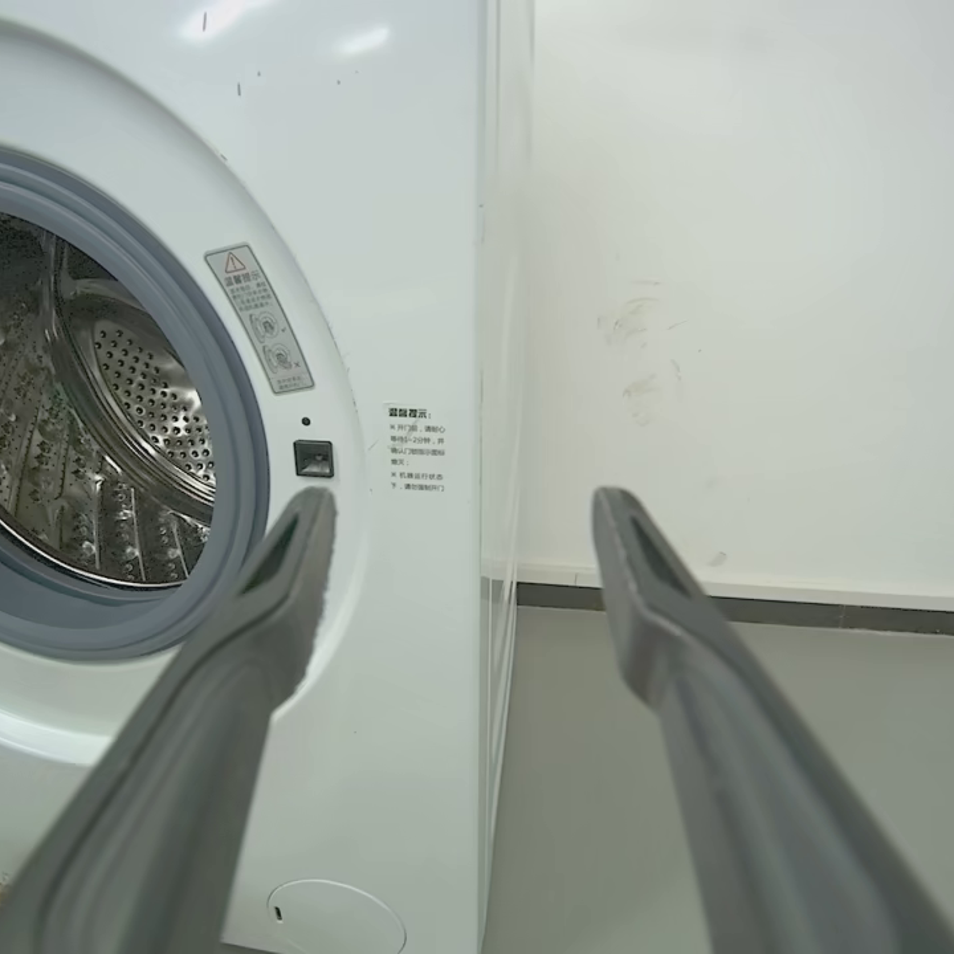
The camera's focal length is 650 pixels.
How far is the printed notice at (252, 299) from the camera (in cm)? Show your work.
True span ≈ 8.2 cm
Opposite edges: (227, 250), (298, 390)
Apparent span = sqrt((298 - 227)^2 + (390 - 250)^2) = 157 px
Distance = focal length * true span / apparent span = 650 * 8.2 / 157 = 33.9 cm
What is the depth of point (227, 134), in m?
0.30
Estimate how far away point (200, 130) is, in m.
0.30
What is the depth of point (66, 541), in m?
0.69
